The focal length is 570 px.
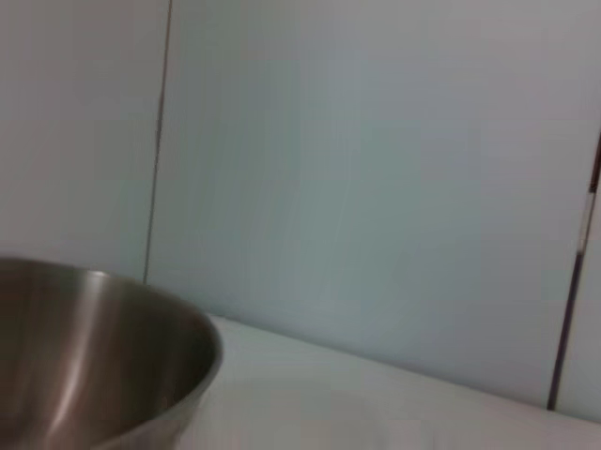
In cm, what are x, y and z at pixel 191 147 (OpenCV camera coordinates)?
(-11.7, -8.0, 57.7)

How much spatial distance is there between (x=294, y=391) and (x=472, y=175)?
0.220 m

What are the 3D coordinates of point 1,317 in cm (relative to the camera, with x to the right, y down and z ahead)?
(-15.6, 4.7, 29.4)

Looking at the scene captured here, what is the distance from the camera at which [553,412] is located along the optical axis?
1.481ft

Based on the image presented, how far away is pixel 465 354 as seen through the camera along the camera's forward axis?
47.6 centimetres

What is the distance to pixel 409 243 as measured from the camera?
0.486m

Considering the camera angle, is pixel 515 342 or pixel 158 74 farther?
pixel 158 74

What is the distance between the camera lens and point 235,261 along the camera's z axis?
0.569 metres

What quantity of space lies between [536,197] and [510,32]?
127 millimetres

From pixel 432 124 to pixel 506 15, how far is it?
9.6 cm

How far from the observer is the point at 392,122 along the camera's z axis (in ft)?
1.581

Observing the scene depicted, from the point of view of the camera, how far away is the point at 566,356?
0.442m

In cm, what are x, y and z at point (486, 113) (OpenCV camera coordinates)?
(14.1, -8.8, 44.8)

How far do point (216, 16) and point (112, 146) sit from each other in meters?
0.181

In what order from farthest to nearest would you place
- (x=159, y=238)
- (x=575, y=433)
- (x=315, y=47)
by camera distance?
(x=159, y=238) → (x=315, y=47) → (x=575, y=433)

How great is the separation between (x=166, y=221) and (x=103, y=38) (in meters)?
0.203

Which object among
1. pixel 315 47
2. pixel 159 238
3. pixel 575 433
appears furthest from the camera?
pixel 159 238

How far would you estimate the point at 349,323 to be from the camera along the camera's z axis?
1.708 ft

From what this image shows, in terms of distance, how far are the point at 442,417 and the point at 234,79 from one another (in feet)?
1.155

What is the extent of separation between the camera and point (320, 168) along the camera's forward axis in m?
0.516

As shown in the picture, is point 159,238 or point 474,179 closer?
point 474,179

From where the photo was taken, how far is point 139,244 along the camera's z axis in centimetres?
61.8

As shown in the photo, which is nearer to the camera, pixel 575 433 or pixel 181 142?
pixel 575 433
